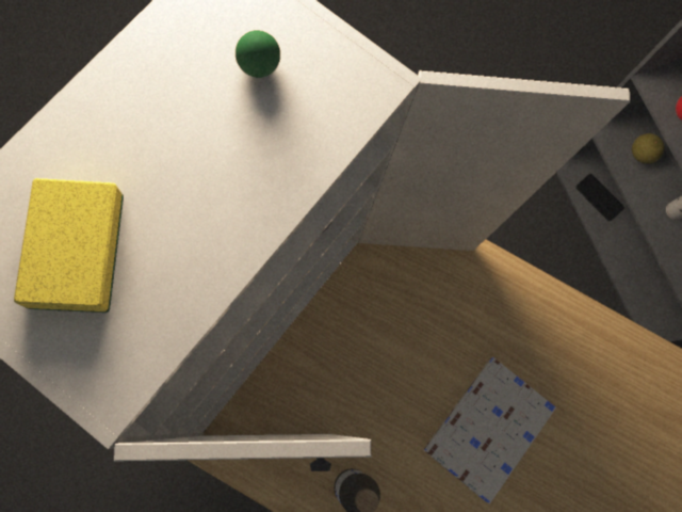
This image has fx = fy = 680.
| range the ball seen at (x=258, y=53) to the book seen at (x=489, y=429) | 792 millimetres |
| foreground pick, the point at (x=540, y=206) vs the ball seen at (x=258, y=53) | the ball seen at (x=258, y=53) |
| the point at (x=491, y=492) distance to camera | 1127 millimetres |
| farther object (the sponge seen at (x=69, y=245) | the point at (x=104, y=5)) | the point at (x=104, y=5) |
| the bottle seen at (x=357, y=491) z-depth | 936 millimetres |
